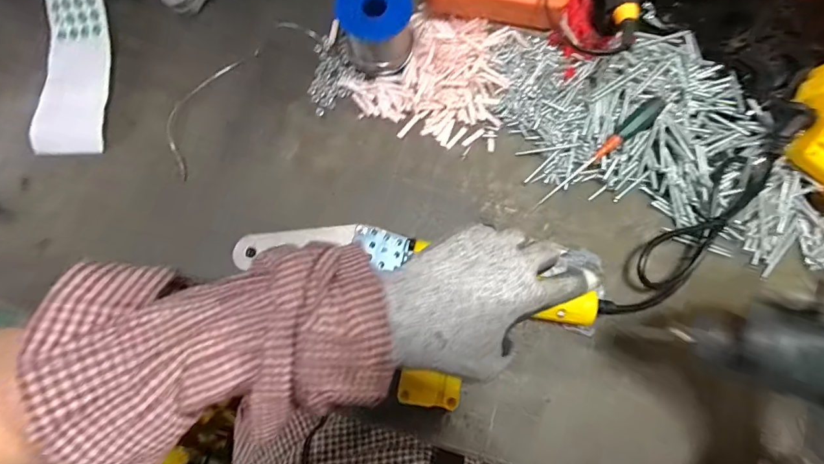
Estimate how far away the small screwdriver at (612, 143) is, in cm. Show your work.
Opposite edges: (539, 205), (653, 97)
True size parallel to the image plane ≈ 14.0 cm
Size in the image = sqrt((653 - 539)^2 + (205 - 97)^2) = 157 px
Focal length ≈ 400 px
Distance from the camera = focal length * true size / size in the image = 400 * 14.0 / 157 = 35.7 cm
